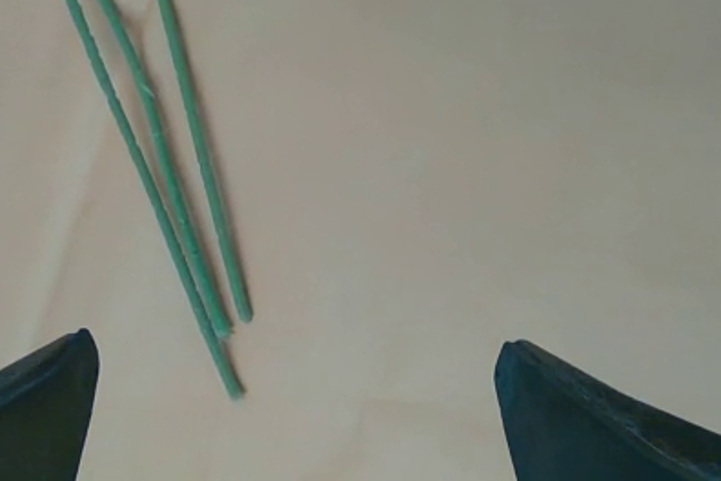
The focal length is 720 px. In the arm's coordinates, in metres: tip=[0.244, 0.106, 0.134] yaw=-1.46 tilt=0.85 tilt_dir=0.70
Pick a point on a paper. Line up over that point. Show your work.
Paper: pixel (539, 86)
Going straight down, the gripper lands at: (487, 260)
Gap right in the image: about 0.014 m
Gap up in the image: about 0.060 m
Image right, in the arm's axes = (cos(yaw), sin(yaw)) = (cos(-1.46), sin(-1.46)) = (0.111, -0.994)
Image up, in the arm's axes = (-sin(yaw), cos(yaw)) = (0.994, 0.111)
Move = gap right * image right + gap up * image up = 0.014 * (0.111, -0.994) + 0.060 * (0.994, 0.111) = (0.061, -0.007) m
Target = tip + move = (0.244, 0.106) + (0.061, -0.007) = (0.305, 0.099) m
Distance to move = sqrt(0.061^2 + (-0.007)^2) = 0.061 m
Lined up already (within 0.02 m)? 0.061 >= 0.02, so no
